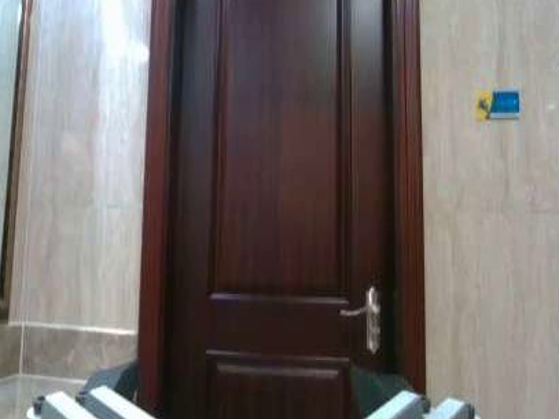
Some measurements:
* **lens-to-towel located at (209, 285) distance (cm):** Not in this picture
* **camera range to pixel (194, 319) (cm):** 135
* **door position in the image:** (278, 155)
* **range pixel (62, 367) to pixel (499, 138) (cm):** 135
